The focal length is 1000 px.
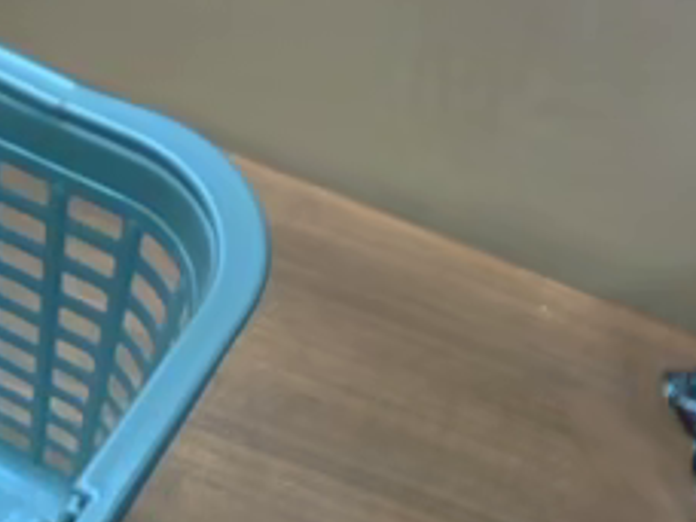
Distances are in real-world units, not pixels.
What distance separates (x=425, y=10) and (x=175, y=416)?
17.98 inches

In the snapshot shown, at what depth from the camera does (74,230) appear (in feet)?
1.329

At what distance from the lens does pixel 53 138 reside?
382mm

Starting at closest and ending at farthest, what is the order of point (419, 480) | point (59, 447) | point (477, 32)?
point (59, 447)
point (419, 480)
point (477, 32)

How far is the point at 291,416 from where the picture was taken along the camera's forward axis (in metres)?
0.644

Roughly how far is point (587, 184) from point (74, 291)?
0.416m

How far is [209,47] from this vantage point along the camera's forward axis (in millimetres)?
754

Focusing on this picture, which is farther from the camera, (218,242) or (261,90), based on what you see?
(261,90)

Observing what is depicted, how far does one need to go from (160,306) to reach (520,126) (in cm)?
39.2

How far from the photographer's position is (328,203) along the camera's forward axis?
0.786 metres

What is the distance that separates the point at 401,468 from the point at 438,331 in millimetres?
121

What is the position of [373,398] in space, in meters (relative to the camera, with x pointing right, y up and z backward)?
(0.016, -0.093, -0.670)

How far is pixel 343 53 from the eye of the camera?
726mm

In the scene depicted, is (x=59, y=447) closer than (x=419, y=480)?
Yes

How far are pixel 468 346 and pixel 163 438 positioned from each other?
0.455 m

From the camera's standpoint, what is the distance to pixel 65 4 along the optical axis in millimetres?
765

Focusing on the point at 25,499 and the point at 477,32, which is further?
the point at 477,32

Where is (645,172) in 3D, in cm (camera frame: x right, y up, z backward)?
(19.7, 5.7, -72.2)

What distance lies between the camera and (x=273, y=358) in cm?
67.3

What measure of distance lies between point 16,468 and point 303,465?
0.182 meters

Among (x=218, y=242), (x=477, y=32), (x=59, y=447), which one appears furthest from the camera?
(x=477, y=32)

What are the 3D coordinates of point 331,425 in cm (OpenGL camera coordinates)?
(-1.2, -10.8, -64.8)

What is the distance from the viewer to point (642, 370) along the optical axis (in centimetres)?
74.5
